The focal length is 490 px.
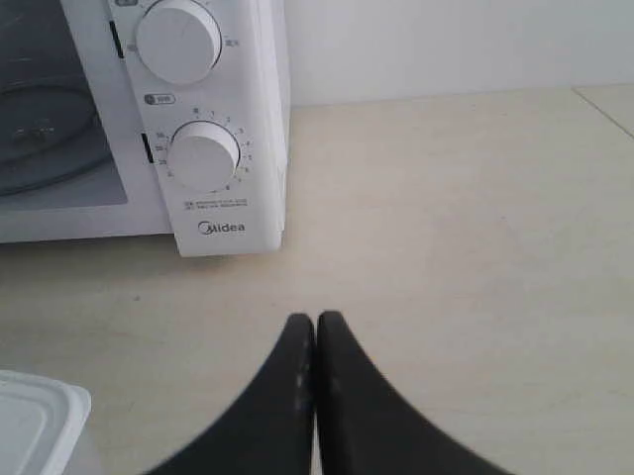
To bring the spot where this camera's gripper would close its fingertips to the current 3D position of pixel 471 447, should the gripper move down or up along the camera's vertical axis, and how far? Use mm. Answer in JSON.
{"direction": "down", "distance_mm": 93}

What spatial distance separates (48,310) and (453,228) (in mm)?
332

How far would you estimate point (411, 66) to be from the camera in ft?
2.061

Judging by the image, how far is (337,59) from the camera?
0.621 meters

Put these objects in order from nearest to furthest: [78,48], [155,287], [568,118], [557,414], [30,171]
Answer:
[557,414], [78,48], [155,287], [30,171], [568,118]

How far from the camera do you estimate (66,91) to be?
60.3 centimetres

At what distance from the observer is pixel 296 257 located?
404 millimetres

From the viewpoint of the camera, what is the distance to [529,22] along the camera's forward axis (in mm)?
598

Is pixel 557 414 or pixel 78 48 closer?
pixel 557 414

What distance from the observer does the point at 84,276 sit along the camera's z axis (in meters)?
0.403

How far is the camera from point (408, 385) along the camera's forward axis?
0.981 ft

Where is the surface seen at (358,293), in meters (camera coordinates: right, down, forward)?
(0.032, 0.057, 0.366)

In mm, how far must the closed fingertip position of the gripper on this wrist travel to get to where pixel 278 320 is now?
234

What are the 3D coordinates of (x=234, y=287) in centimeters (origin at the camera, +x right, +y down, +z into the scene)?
(-6.3, 5.5, 38.1)

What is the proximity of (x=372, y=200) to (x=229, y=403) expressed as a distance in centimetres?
23.8

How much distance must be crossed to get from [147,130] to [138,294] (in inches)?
5.29

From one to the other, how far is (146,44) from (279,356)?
238mm

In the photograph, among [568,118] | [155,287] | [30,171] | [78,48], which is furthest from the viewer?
[568,118]

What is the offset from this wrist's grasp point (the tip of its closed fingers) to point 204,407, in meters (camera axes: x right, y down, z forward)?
(-0.066, 0.083, 0.176)

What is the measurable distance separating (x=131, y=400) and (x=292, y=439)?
10.77 inches

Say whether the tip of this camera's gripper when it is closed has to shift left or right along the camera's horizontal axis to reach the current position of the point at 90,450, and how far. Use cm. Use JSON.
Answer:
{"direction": "left", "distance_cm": 12.7}

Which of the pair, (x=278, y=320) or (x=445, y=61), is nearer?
(x=278, y=320)

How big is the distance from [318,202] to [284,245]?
7.0 centimetres

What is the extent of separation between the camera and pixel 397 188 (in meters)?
0.480

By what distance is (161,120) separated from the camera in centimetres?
31.7

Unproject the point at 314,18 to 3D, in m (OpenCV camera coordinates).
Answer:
(-0.001, -0.239, 0.590)

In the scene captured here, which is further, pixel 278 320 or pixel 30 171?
pixel 30 171
